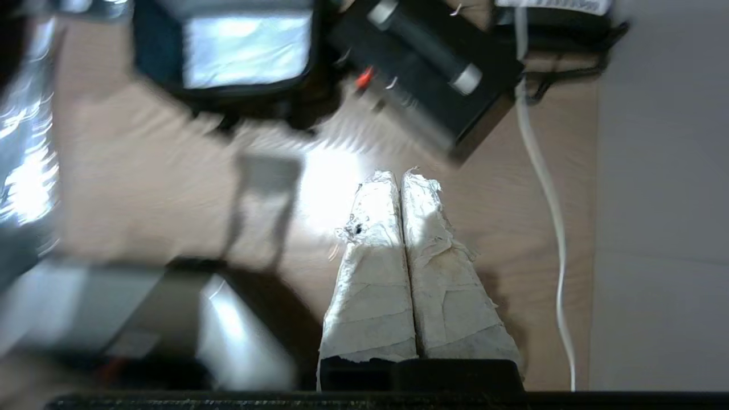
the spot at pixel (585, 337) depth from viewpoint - 66.9 centimeters
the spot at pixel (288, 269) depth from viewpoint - 70.8 centimeters
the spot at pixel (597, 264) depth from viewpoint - 66.6 centimeters
